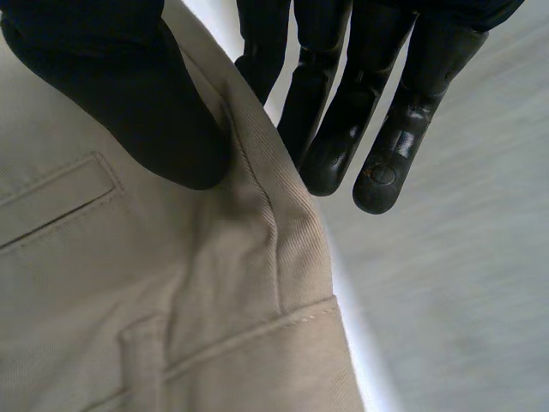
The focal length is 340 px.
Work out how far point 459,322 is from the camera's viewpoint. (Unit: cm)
53.5 cm
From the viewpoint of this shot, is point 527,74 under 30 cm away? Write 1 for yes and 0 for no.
0
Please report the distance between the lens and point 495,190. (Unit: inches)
20.2 in
